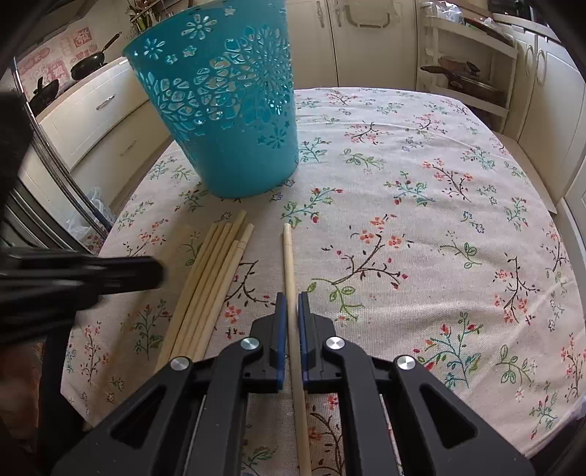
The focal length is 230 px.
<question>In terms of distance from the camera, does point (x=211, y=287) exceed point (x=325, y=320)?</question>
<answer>Yep</answer>
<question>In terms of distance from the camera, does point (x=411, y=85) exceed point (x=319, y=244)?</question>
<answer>Yep</answer>
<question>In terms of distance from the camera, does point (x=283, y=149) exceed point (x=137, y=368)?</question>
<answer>Yep</answer>
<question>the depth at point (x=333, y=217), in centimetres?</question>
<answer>Roughly 15.9 centimetres</answer>
